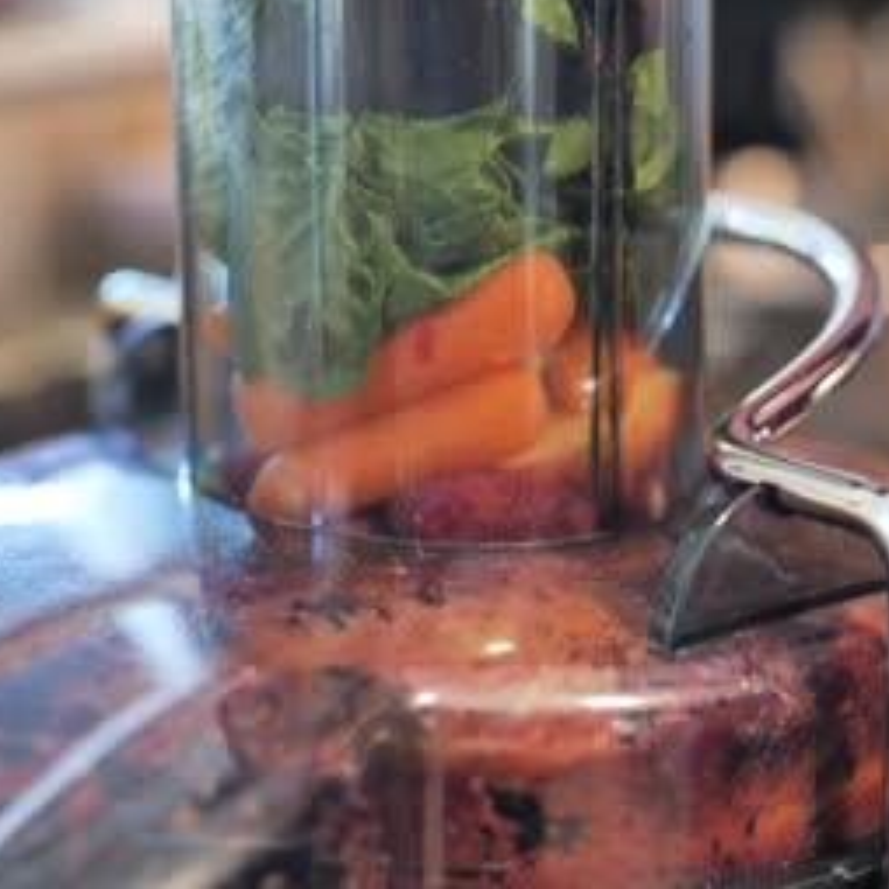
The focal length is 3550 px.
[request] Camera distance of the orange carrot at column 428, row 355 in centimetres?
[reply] 52.0cm
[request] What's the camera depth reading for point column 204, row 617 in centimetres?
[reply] 50.7cm
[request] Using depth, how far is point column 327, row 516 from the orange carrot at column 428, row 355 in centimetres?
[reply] 3.3cm
